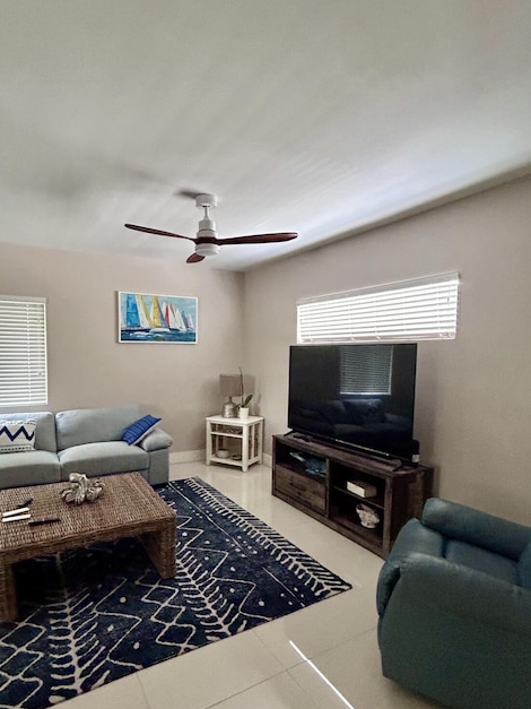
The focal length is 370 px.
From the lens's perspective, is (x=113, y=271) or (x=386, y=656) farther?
(x=113, y=271)

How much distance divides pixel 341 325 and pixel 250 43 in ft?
8.77

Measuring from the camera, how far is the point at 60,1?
1.25 m

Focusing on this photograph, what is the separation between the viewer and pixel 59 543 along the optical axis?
75.9 inches

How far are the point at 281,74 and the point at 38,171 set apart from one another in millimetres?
1644

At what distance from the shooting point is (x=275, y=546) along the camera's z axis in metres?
2.68

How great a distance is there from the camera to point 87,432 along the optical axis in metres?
3.86

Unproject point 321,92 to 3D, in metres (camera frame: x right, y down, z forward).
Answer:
(0.23, -1.13, 1.74)

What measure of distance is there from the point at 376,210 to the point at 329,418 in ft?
5.75

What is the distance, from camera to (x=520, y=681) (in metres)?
1.32

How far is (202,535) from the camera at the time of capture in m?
2.80

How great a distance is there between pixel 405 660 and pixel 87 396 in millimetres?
3921

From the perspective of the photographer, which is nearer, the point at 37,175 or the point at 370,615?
the point at 370,615

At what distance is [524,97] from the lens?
5.95 ft

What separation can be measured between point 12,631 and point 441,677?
2019mm

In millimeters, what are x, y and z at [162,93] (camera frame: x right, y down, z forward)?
(-463, -1131, 1698)

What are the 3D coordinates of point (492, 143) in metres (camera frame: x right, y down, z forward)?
(1.19, -1.10, 2.18)

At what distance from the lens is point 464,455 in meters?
2.78

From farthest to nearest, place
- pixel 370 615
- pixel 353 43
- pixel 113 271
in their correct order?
pixel 113 271, pixel 370 615, pixel 353 43

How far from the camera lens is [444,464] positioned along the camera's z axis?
114 inches

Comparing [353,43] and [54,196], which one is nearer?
[353,43]

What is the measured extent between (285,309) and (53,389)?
9.32 feet

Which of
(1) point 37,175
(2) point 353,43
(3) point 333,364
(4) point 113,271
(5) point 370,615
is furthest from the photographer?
(4) point 113,271
